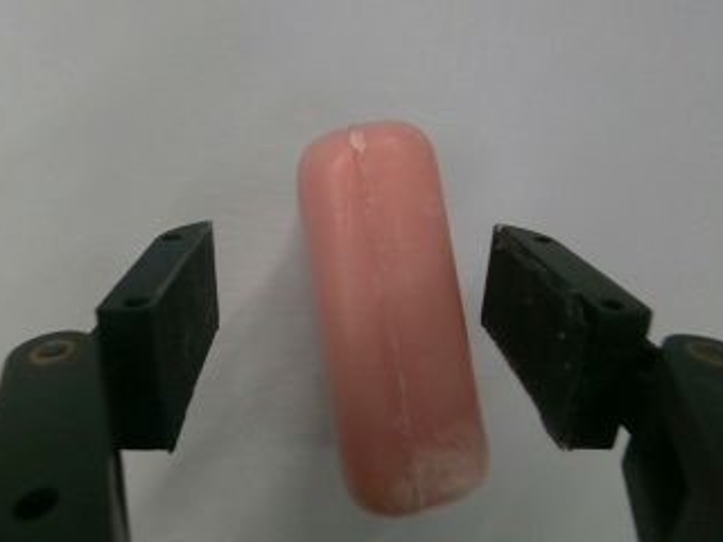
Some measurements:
### If you measured from the camera, would the pink sausage at (389, 317) or the point at (626, 102) be closer?
The pink sausage at (389, 317), it seems.

### Is the point at (477, 308) nearer the camera than the point at (371, 188) is?
No.

### Am I right that the point at (373, 360) is closer to the camera than the point at (647, 464), or not?
No.

### Next: the point at (480, 348) or the point at (588, 276), which is closer to the camera?
The point at (588, 276) is in front.

### Please determine how far apart the point at (647, 464) and the pink sausage at (389, 317) are. Roughly is fine.
Just about 5 centimeters.

